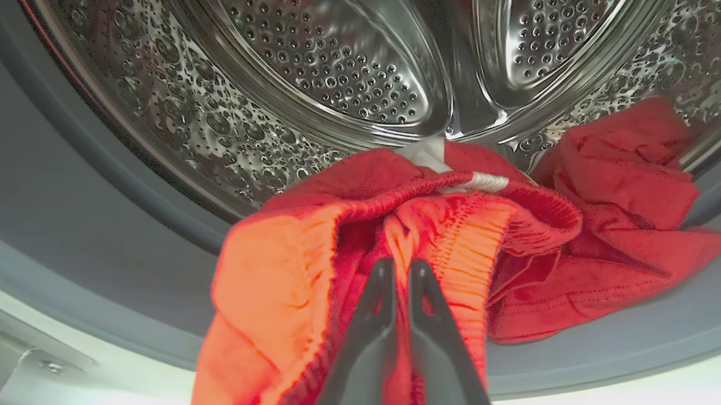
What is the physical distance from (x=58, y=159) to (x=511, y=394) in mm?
226

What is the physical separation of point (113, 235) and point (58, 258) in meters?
0.019

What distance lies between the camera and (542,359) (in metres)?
0.164

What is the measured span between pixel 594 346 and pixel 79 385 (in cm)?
24.7

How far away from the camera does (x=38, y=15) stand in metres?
0.141

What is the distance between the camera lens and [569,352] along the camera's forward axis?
0.158 m

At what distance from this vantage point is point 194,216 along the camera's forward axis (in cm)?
17.0

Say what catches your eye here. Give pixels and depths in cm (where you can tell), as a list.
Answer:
- red garment (278,279)
- grey gasket (109,241): 13.7 cm

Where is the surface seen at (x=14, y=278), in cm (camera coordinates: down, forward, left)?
(2.4, 12.1, 11.1)

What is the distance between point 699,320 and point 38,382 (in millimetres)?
290

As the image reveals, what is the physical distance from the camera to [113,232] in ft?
0.457

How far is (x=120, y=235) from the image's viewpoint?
0.141 m

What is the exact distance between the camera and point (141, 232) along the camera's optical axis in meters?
0.148

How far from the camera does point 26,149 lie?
12.3cm

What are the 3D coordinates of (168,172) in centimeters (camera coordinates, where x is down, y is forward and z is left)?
(-1.3, 17.6, 8.8)
